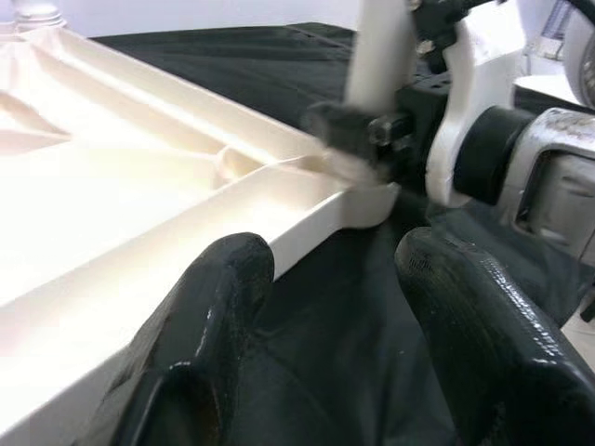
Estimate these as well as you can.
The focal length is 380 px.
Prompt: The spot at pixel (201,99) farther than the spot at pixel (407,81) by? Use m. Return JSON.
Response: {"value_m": 0.082}

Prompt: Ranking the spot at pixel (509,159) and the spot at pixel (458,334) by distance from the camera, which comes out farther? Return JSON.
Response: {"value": "spot at pixel (509,159)"}

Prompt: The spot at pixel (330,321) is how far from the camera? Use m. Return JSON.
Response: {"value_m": 0.177}

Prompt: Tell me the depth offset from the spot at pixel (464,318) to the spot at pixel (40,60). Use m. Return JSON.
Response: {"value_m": 0.266}

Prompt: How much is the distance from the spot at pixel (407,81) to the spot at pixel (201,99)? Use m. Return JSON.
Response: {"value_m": 0.146}

